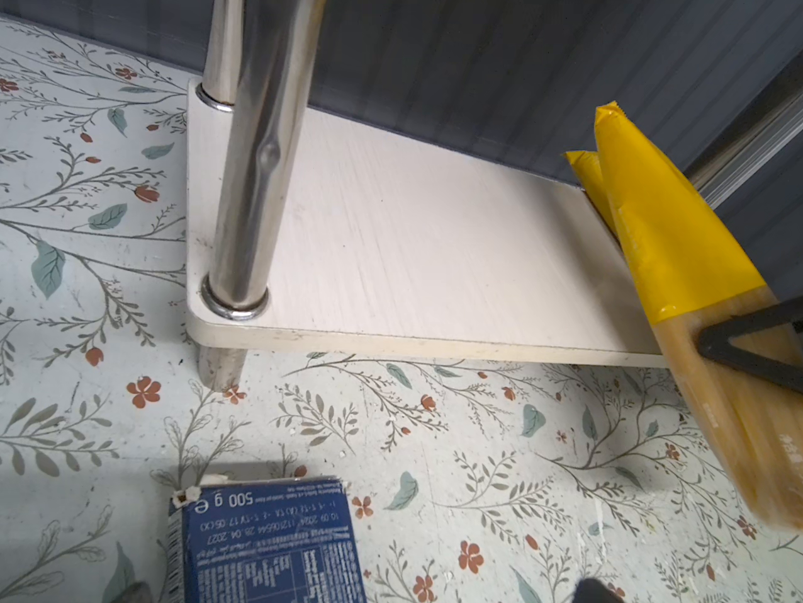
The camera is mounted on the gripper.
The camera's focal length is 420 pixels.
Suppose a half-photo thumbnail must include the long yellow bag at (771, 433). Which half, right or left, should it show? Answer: Right
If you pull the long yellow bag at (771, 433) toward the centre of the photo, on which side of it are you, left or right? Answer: Left
